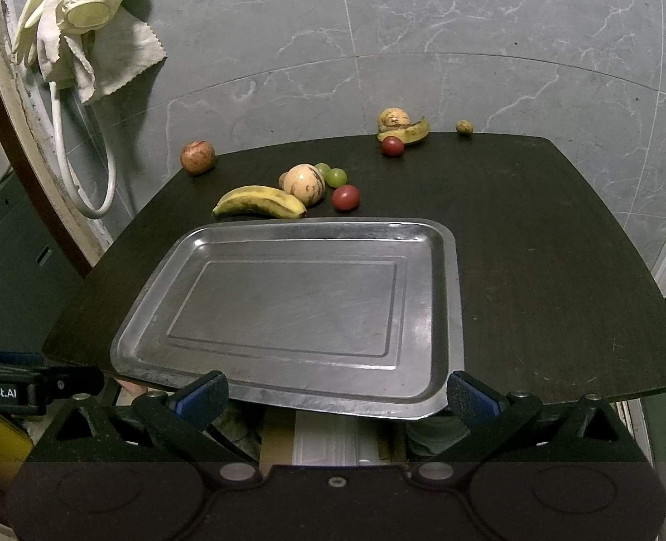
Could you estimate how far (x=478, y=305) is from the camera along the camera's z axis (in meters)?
0.28

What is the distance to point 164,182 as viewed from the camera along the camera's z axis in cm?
73.9

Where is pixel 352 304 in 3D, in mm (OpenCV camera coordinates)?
(18, 30, 303)

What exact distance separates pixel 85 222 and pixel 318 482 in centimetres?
91.6

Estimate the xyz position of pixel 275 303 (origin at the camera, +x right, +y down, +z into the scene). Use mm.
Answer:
(-55, 31, 318)

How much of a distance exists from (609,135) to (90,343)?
3.166ft

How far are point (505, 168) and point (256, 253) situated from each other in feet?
1.26

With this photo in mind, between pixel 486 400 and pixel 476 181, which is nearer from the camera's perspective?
pixel 486 400

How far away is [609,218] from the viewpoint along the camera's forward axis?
1.108 feet

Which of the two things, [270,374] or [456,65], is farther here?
[456,65]

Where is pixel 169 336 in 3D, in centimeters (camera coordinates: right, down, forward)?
(-16.6, 6.5, 31.0)

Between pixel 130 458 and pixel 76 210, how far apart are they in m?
0.88

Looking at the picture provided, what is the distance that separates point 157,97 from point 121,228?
0.39 meters

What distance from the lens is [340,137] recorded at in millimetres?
611

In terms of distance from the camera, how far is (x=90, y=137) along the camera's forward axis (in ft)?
2.09

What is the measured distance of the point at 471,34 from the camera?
440 millimetres

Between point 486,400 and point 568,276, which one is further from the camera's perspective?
point 568,276

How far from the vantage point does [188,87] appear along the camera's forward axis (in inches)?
22.56

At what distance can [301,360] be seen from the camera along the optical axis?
267 millimetres

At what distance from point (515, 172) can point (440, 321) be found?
318 mm

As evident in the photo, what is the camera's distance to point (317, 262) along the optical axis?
0.35m

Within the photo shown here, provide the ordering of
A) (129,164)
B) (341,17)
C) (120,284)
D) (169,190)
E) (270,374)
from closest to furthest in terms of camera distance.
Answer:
(270,374), (120,284), (341,17), (169,190), (129,164)

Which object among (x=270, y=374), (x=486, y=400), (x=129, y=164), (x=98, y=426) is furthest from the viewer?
(x=129, y=164)
